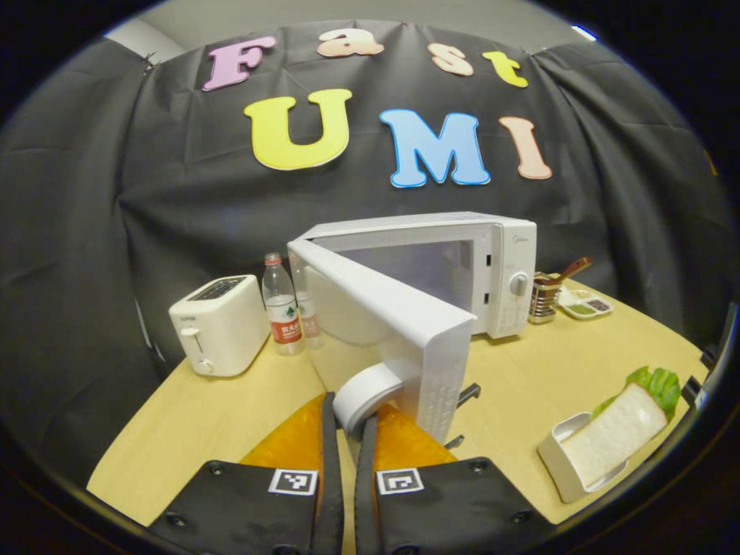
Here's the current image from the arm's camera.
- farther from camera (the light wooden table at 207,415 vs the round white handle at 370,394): light wooden table
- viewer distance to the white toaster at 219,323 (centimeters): 42.1
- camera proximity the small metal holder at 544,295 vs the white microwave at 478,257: white microwave
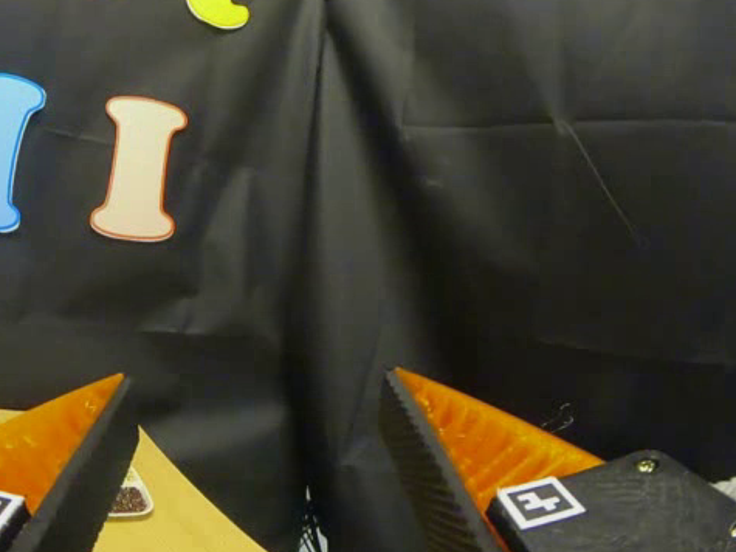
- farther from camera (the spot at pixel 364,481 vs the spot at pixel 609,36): spot at pixel 364,481
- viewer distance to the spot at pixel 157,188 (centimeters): 85.5
